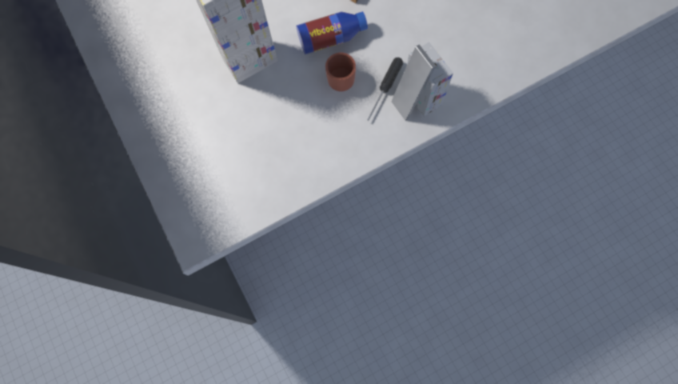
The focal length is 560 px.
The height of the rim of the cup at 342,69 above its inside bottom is 4 cm.
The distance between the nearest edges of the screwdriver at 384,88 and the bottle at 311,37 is 7 cm.
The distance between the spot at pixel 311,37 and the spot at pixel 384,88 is 15 cm.
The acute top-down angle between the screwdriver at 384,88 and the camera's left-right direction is 64°.
